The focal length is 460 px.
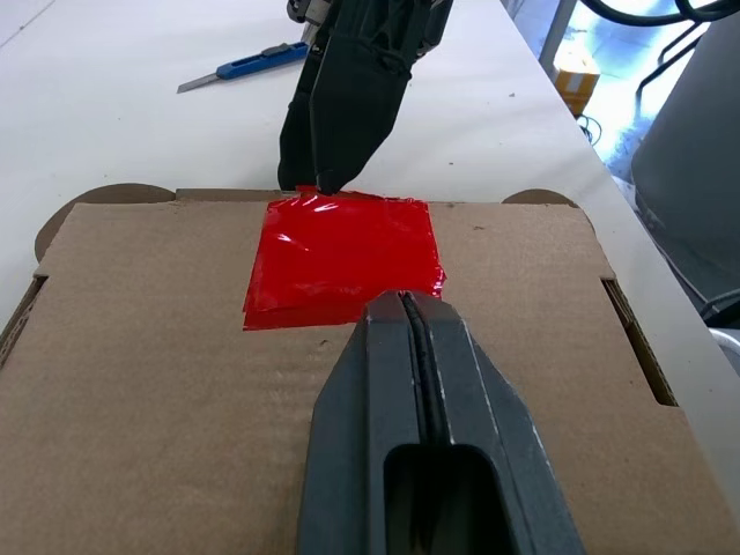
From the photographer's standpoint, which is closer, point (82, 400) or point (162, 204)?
point (82, 400)

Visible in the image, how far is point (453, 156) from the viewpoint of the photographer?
250 mm

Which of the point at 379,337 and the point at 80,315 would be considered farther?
the point at 80,315

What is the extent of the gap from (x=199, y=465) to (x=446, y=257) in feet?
0.26

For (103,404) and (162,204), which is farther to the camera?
(162,204)

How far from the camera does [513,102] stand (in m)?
0.29

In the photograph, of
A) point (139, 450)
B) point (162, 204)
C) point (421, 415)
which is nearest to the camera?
point (421, 415)

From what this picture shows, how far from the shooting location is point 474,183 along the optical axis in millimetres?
236

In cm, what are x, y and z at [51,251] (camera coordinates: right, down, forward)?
(-8.2, -0.8, 11.7)

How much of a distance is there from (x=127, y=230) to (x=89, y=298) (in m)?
0.02

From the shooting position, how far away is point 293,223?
12.3 cm

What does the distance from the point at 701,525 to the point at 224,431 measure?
87 mm

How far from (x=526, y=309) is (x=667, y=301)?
11.3 cm

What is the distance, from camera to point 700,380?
160 mm

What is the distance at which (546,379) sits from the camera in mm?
99

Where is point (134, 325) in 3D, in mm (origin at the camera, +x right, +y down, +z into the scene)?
(-53, 10, 104)

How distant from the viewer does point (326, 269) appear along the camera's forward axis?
0.12 m

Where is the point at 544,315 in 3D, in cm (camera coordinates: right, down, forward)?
(4.2, 0.8, 11.1)

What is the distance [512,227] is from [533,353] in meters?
0.04

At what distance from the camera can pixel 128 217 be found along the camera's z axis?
125mm

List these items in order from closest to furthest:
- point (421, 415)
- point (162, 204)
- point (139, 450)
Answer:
point (421, 415)
point (139, 450)
point (162, 204)

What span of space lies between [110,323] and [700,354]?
0.19 m

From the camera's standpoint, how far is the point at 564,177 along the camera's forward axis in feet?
0.79
